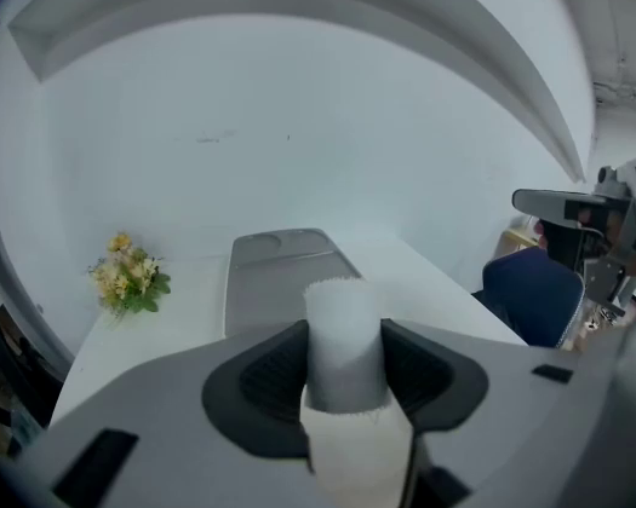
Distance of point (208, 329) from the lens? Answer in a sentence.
The camera's distance to point (208, 329) comes out to 285 millimetres.
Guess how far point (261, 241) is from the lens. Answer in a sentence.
The camera's distance to point (261, 241) comes out to 368 millimetres.
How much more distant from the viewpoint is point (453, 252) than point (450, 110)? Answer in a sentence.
The camera's distance to point (453, 252) is greater than its distance to point (450, 110) by 340 millimetres.
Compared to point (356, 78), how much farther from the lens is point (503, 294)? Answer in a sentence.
The depth of point (503, 294) minus the depth of point (356, 78) comes out to 238 millimetres.
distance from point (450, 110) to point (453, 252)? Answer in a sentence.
Measured point to point, point (450, 110) and point (453, 252) are 601 millimetres apart.
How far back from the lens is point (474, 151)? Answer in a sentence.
The scene depth at point (474, 151) is 468 millimetres.
